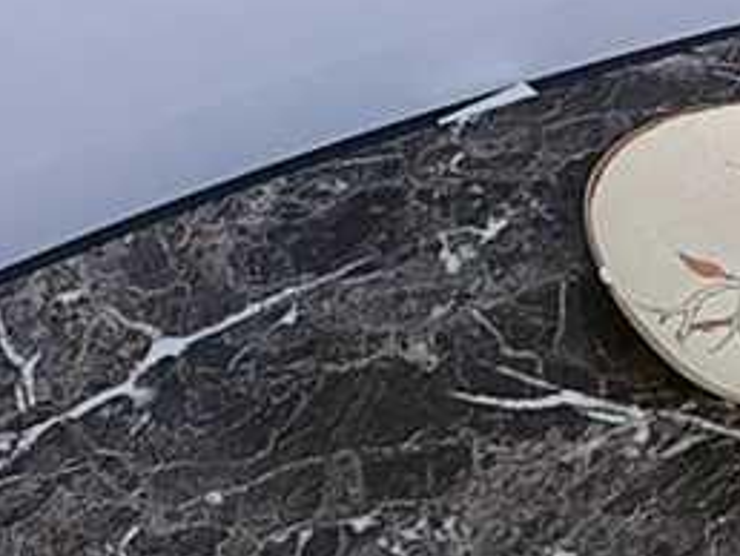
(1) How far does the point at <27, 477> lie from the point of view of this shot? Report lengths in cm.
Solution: 39.8 cm
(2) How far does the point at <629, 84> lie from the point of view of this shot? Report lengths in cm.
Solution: 53.7 cm
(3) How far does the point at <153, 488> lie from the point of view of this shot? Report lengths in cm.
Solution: 38.6 cm
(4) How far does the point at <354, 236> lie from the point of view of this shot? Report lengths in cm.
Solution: 47.2 cm
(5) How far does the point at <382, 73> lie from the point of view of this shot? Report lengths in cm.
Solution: 53.1 cm
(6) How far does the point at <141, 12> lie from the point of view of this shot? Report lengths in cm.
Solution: 45.4 cm
